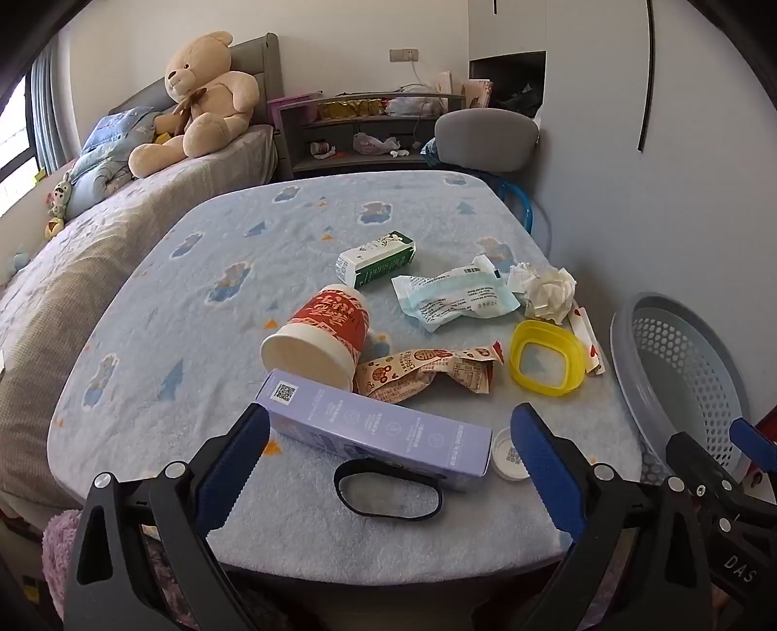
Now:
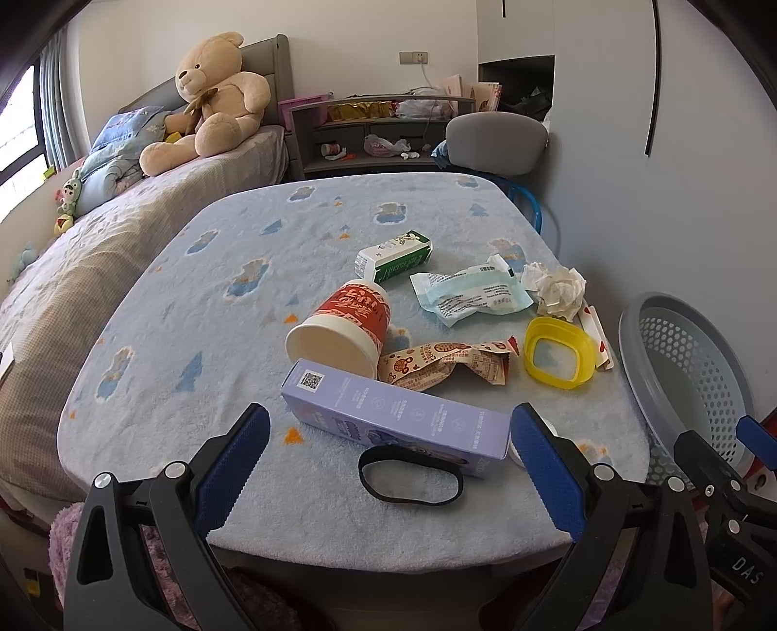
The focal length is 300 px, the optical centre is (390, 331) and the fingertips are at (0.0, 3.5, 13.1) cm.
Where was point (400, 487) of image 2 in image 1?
[378, 501]
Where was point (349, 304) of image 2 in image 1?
[324, 311]
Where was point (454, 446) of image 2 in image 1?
[430, 462]
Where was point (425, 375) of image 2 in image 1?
[404, 385]
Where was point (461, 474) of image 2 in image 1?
[441, 488]
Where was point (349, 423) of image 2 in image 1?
[323, 437]
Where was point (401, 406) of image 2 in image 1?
[376, 420]
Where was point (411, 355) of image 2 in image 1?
[389, 363]
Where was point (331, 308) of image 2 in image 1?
[305, 317]
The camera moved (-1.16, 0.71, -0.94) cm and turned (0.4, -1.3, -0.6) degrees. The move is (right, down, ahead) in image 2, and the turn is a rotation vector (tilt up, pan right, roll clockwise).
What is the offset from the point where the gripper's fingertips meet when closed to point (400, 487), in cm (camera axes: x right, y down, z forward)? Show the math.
Same point in image 1: (378, 501)
Lens distortion: too large to triangulate
Depth ≈ 18.3 cm
Right of the camera ≈ 0.7 cm
Down from the camera ≈ 10.6 cm
From the fingertips = (right, down, depth) - fingertips = (0.7, 10.6, 18.3) - (0.0, 3.5, 13.1) = (0.7, 7.1, 5.2) cm
Is that point where the fingertips would close? no
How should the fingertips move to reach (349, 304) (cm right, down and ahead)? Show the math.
Same point in image 1: (324, 311)
Lens distortion: small
With the camera's turn undone = (324, 311) rotated by (-0.4, 1.3, 0.6) degrees = (331, 313)
Disparity in x = 331 - 349 = -18 px
Pixels from centre = 331 - 390 = -59 px
Depth = (focal length × move right - pixels from centre × move ahead) / disparity = (300 × (-1.16) - (-59) × (-0.94)) / (-18) = (-348 - 55.46) / (-18) = -403.46 / (-18) = 22.4 cm
Right of the camera = (x - centre x) × depth / focal length = (349 - 390) × 22.4 / 300 = -3.1 cm
Down from the camera = (y - centre y) × depth / focal length = (304 - 331) × 22.4 / 300 = -2.0 cm
From the fingertips = (right, down, depth) - fingertips = (-3.1, -2.0, 22.4) - (0.0, 3.5, 13.1) = (-3.1, -5.5, 9.3) cm
Is that point where the fingertips would close? no
